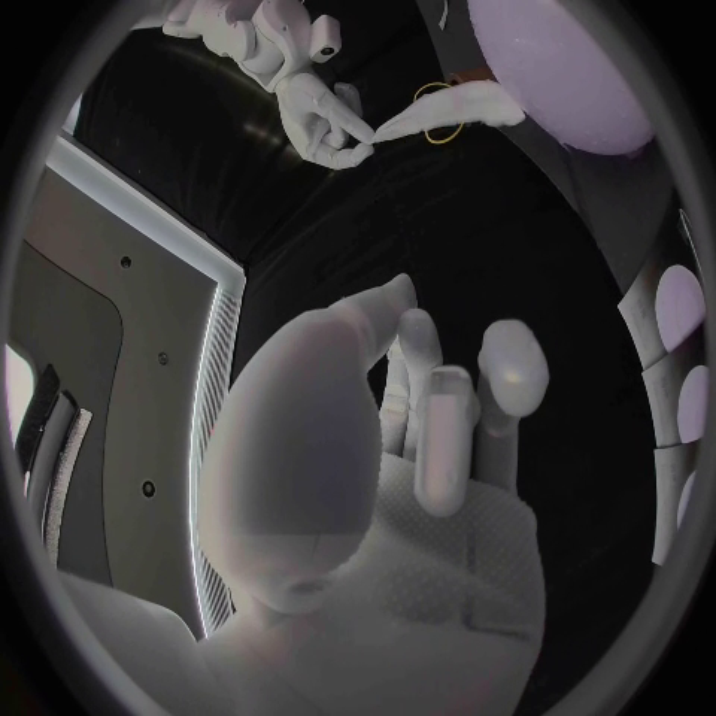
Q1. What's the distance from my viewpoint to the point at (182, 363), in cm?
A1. 99.1 centimetres from the camera.

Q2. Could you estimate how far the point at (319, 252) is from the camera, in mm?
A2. It's about 967 millimetres away.

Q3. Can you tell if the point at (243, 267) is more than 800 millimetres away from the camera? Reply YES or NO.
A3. YES

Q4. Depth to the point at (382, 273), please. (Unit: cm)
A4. It's roughly 72.7 centimetres from the lens.

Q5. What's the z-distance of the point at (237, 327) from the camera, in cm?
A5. 133.4 centimetres from the camera.

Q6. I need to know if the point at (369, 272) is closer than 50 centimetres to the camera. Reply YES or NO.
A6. NO

